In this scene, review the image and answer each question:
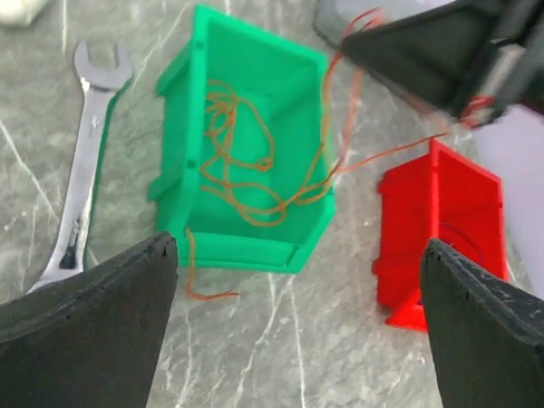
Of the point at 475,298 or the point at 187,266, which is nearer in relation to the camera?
the point at 475,298

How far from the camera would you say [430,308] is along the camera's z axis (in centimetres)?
13.1

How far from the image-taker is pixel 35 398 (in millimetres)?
79

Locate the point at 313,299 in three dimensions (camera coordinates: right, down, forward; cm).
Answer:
(3.9, 8.6, 43.5)

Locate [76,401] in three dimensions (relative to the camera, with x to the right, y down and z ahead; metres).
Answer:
(-0.035, 0.036, 0.092)

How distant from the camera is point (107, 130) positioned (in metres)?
0.371

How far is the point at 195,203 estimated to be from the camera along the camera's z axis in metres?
0.390

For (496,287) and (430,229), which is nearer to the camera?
(496,287)

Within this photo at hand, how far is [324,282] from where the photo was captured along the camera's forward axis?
17.54 inches

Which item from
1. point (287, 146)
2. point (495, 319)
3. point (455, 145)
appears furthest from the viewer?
point (455, 145)

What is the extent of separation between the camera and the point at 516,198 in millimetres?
663

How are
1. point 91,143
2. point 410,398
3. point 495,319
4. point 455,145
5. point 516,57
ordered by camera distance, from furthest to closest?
1. point 455,145
2. point 410,398
3. point 91,143
4. point 516,57
5. point 495,319

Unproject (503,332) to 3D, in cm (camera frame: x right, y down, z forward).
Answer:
(4.0, 2.2, 8.0)

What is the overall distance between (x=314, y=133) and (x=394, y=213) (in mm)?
152

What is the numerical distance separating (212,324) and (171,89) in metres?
0.185

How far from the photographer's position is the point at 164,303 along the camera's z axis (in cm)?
14.0

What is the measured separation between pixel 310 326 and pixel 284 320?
28 millimetres

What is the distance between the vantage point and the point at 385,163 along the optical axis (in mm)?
534

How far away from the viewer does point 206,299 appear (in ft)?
1.247

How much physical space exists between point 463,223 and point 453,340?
45.6 centimetres

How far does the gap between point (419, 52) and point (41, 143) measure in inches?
10.16

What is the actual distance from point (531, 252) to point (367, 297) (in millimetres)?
345

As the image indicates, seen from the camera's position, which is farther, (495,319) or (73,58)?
(73,58)
